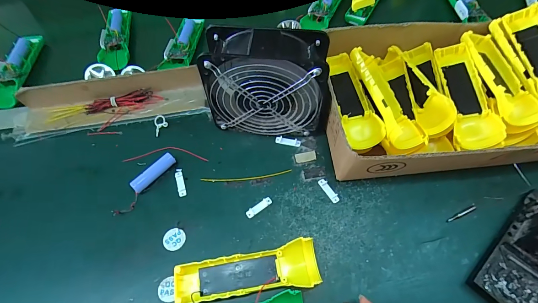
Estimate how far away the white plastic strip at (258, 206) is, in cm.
38.7
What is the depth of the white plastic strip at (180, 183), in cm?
40.3
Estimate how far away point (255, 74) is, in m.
0.36
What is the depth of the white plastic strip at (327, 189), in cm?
39.4
